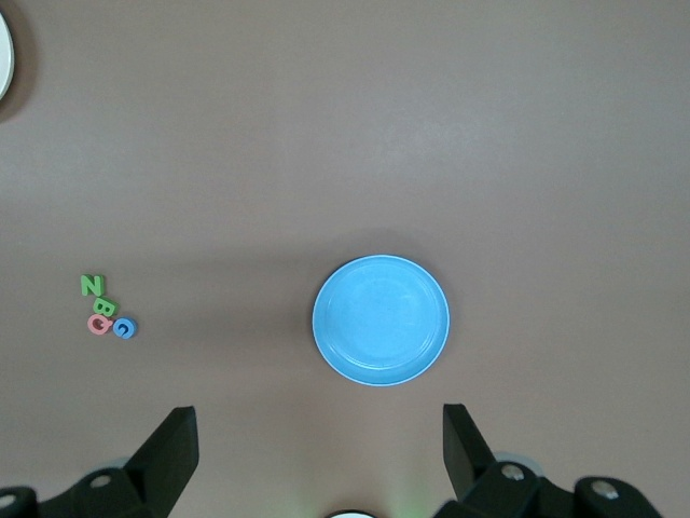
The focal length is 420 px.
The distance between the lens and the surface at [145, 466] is 4.4 inches.
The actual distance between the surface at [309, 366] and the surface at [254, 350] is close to 3.5 inches.
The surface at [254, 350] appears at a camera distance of 25.1 inches.
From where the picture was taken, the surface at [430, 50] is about 22.0 inches away.
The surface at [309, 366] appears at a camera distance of 25.2 inches.
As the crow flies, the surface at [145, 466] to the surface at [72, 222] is 24.4 inches.
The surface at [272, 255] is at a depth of 24.1 inches.
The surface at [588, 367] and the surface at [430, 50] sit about 20.4 inches from each other.
